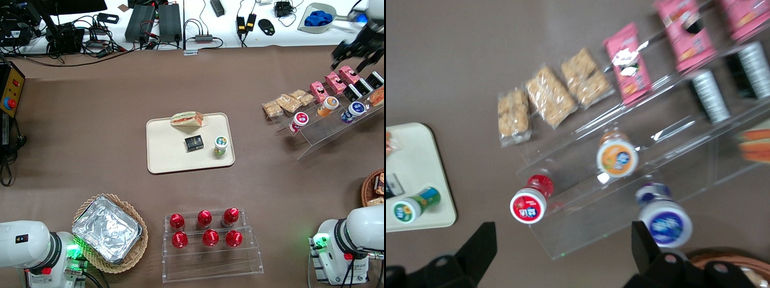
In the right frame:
Looking through the camera, the gum at (x=413, y=206) is about 49.2 centimeters away.
Seen from the camera, point (x=546, y=44) lies at a depth of 46.3 centimeters.
The real-world distance between point (x=750, y=137) and the gum at (x=413, y=206) is approximately 63.1 centimeters.
Of the two, point (x=750, y=137) and point (x=435, y=29), the farther is point (x=435, y=29).
Seen from the camera, point (x=758, y=68) lies at a depth of 30.2 centimeters.
Measured from the camera, point (x=417, y=199) is 50.8 centimeters away.
